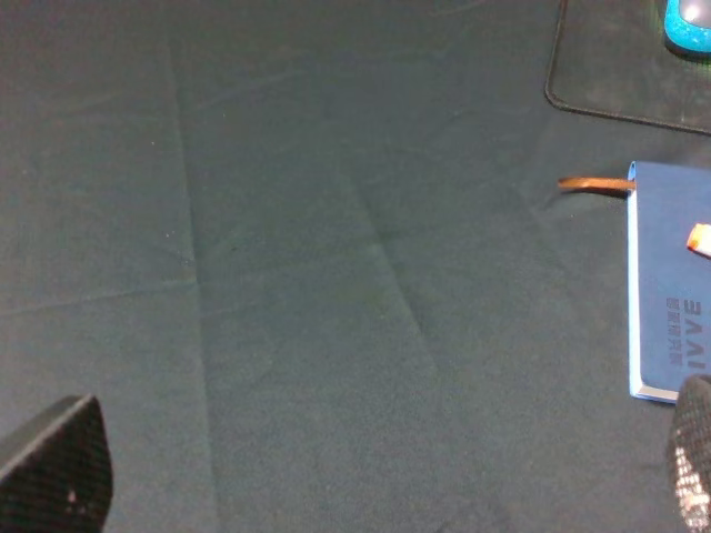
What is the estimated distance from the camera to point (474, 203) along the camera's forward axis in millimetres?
432

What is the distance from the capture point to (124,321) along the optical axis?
389 millimetres

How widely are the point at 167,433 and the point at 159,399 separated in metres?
0.020

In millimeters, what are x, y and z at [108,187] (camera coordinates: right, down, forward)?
(-164, -54, 440)

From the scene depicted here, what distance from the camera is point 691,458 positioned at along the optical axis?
105 mm

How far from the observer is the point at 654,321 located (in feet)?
1.219

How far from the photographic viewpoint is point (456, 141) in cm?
46.0

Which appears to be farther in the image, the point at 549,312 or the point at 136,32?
the point at 136,32

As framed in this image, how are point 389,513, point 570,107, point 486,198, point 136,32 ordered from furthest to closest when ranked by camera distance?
1. point 136,32
2. point 570,107
3. point 486,198
4. point 389,513

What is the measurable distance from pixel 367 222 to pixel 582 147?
0.519ft

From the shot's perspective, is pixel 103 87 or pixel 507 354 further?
pixel 103 87

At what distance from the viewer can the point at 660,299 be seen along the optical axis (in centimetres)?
37.9

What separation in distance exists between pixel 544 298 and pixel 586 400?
64 millimetres

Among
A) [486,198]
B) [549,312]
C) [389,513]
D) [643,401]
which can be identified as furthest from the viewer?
[486,198]

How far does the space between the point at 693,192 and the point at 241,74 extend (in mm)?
315

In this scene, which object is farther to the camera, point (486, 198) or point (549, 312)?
point (486, 198)

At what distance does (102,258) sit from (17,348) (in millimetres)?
69

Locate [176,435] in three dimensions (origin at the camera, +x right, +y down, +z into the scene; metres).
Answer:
(-0.096, 0.086, 0.352)

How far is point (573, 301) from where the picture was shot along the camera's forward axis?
394 millimetres

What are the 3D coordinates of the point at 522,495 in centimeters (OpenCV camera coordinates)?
(8.0, 11.2, 33.5)

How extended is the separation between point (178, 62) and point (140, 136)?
0.073 metres

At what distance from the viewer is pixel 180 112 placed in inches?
18.64

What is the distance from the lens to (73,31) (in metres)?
0.515
